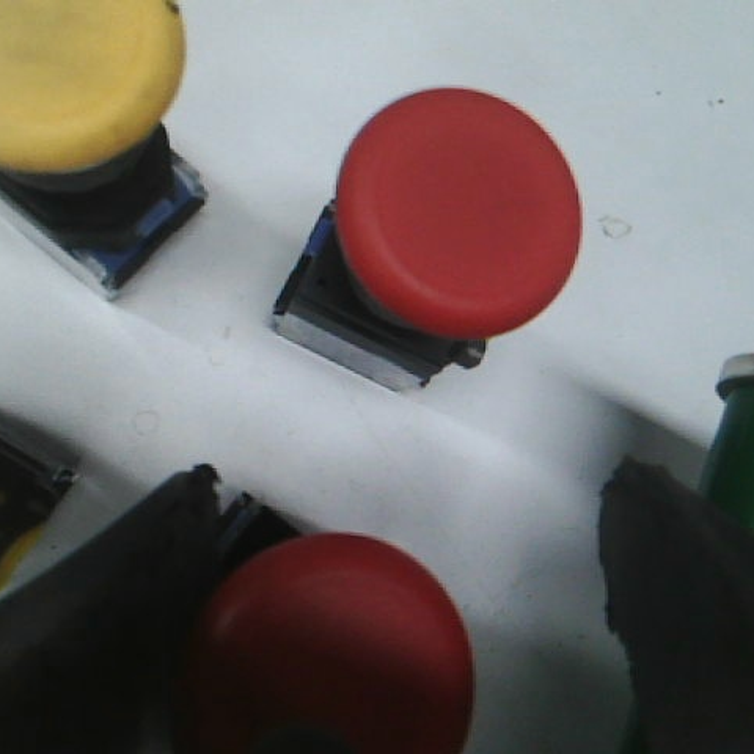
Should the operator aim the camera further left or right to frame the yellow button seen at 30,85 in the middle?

left

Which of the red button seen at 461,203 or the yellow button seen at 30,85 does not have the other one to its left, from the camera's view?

the yellow button

